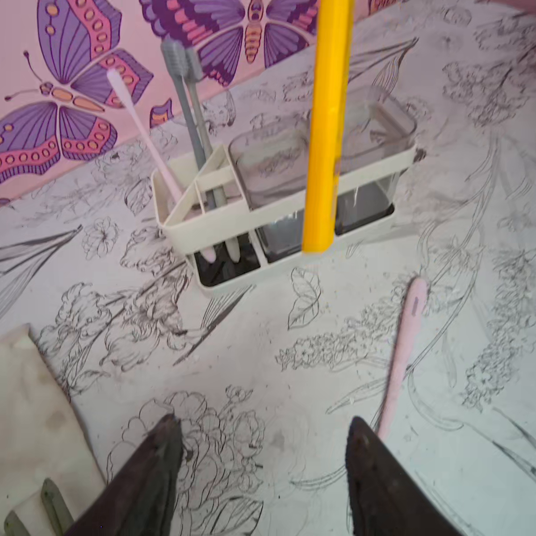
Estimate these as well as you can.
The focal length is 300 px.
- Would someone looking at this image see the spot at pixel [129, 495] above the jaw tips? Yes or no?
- No.
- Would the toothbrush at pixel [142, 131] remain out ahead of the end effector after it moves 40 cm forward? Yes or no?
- No.
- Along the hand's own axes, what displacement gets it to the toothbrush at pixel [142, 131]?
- Left 10.0 cm, up 6.6 cm and forward 20.7 cm.
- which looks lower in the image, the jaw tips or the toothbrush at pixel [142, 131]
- The jaw tips.
